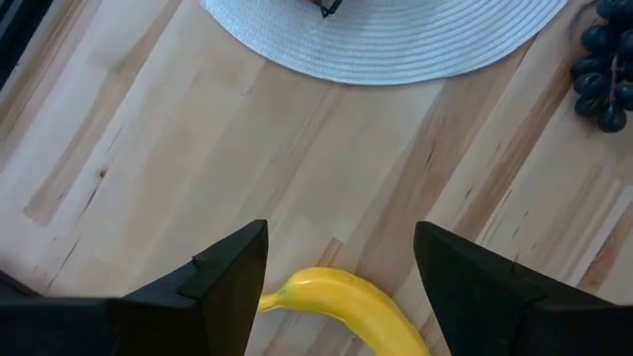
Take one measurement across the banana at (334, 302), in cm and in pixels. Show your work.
Actual size ≈ 10.9 cm
Edge pixels: (283, 284), (419, 334)
Size in pixels = √((419 - 283)² + (334 - 284)²) = 145 px
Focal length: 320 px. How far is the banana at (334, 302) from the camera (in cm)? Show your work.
Depth = focal length × actual size / size in pixels = 320 × 10.9 / 145 = 24.1 cm
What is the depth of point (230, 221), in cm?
26.3
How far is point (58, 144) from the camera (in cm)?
26.4
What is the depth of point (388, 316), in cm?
23.2
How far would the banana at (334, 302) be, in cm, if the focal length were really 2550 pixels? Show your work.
Depth = focal length × actual size / size in pixels = 2550 × 10.9 / 145 = 191.7 cm
